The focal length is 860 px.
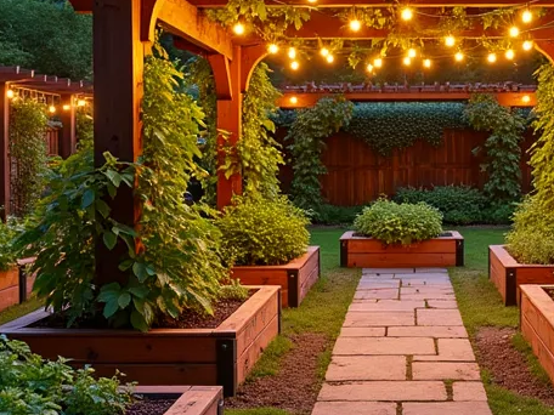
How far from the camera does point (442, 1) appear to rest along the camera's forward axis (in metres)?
6.25

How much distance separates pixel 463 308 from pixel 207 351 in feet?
10.7

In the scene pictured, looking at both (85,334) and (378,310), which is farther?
(378,310)

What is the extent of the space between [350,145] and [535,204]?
716cm

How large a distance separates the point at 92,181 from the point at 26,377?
1.72 metres

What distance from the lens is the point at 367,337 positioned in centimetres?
625

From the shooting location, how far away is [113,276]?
4929mm

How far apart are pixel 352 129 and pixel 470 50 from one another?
270 inches

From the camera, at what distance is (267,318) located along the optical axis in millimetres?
5919

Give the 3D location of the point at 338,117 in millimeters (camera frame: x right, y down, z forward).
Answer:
(1104, -1620, 15301)

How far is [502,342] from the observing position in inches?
235

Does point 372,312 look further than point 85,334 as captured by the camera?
Yes

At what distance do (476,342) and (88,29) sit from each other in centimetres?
1381

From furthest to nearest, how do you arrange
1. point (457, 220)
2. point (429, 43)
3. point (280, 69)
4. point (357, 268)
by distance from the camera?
point (280, 69), point (457, 220), point (357, 268), point (429, 43)

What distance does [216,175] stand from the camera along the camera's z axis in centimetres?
864

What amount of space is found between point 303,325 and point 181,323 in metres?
1.82

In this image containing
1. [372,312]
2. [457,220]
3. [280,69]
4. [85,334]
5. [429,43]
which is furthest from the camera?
[280,69]

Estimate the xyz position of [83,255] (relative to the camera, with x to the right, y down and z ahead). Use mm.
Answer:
(-1049, 261, 4930)

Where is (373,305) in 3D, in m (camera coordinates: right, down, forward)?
(0.87, 0.87, 7.64)

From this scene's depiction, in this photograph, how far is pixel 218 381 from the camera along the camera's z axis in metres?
4.73

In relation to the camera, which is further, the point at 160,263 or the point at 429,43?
the point at 429,43

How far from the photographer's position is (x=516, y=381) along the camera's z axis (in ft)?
16.1

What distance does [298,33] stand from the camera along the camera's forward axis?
26.2ft
